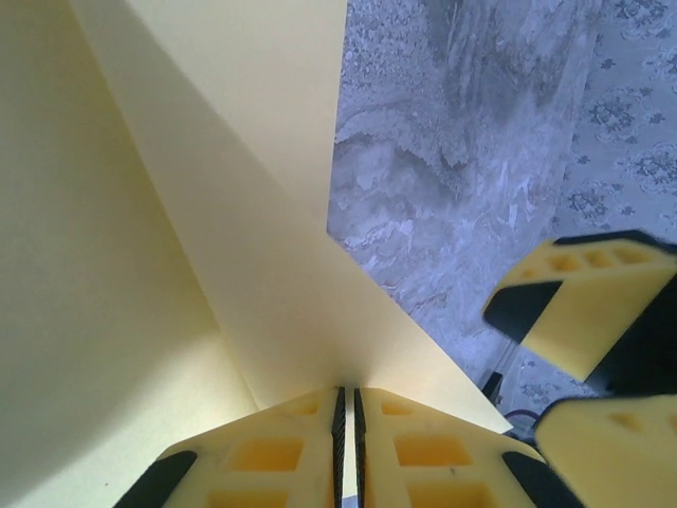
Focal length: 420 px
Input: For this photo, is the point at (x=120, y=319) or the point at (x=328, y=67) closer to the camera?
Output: point at (x=120, y=319)
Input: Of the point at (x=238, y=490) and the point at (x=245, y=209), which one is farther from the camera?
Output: point at (x=245, y=209)
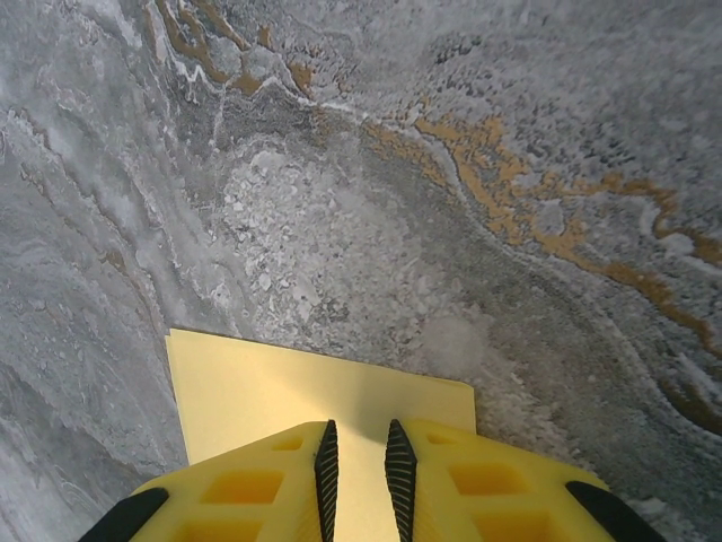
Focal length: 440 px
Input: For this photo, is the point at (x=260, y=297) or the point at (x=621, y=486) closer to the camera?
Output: point at (x=621, y=486)
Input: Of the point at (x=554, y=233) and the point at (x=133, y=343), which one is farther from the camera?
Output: point at (x=133, y=343)
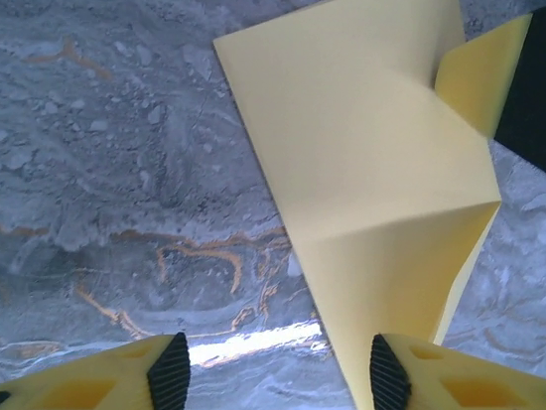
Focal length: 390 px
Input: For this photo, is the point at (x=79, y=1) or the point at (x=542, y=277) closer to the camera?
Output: point at (x=79, y=1)
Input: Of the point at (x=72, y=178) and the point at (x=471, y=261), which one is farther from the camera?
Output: point at (x=471, y=261)
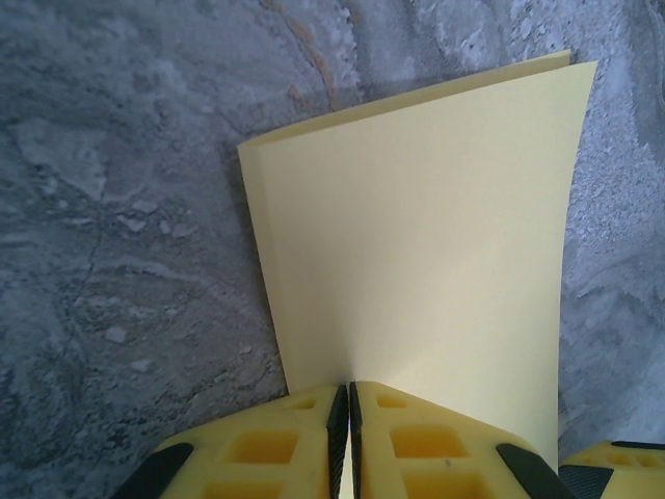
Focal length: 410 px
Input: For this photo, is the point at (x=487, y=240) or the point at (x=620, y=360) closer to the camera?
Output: point at (x=487, y=240)
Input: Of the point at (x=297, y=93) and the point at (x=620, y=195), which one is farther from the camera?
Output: point at (x=620, y=195)
